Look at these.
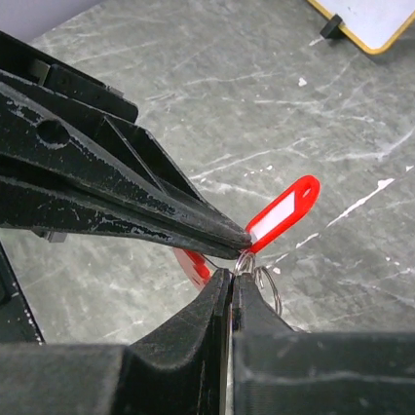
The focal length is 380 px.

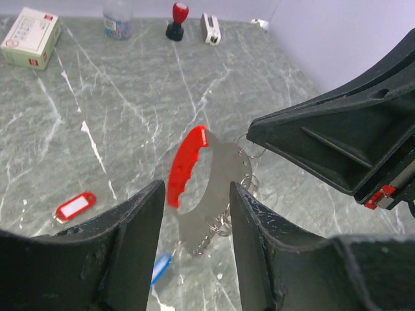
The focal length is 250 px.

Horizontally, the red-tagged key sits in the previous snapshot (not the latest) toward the right.
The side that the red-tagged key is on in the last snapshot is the left.
